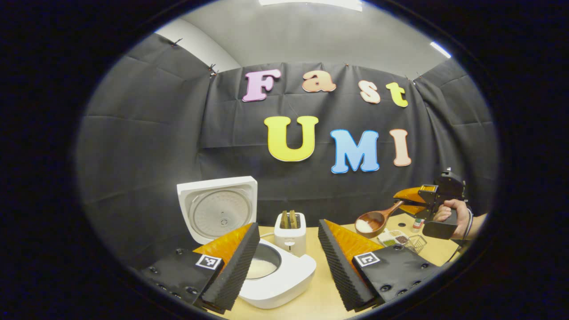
Query: how far away is the spot at (326,165) from the camera in this shot
Result: 87.5cm
Query: How far back from the lens is the spot at (401,211)?
Result: 70.0cm
Query: Give me the depth of the spot at (336,93).
Result: 87.8cm
Query: From the camera, how far is the spot at (311,202)?
Result: 88.2cm
Query: Distance of the spot at (218,123) from the lens?
Result: 93.4cm
Query: What distance is there between the spot at (318,91) and the spot at (326,165)?
Result: 60.4cm
Query: From this vantage point, how far off is the spot at (290,159)?
Result: 89.7cm
Query: Depth of the spot at (318,91) from the viewer?
Result: 89.7cm
